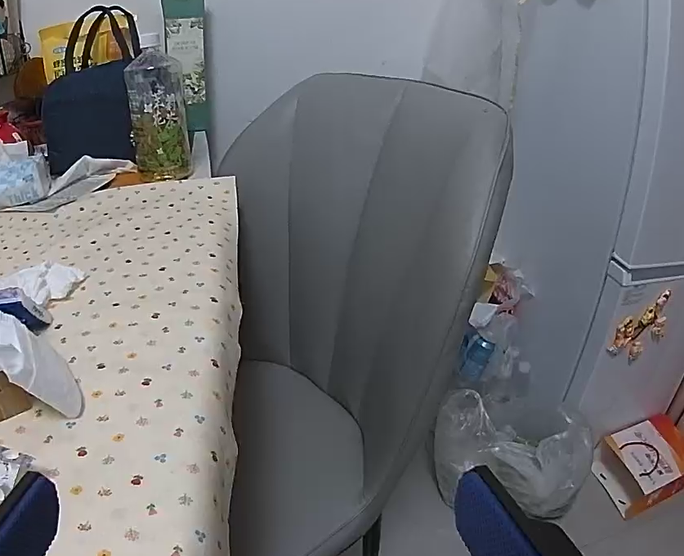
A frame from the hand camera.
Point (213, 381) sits 34.8 centimeters from the camera.
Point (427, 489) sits 110.1 centimeters from the camera.
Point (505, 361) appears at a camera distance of 115.0 centimeters.
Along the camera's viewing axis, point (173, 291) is 44.1 centimeters out.
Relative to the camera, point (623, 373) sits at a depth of 101.9 centimeters.
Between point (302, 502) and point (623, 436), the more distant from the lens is point (623, 436).
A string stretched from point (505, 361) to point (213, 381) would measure 94.5 centimeters.
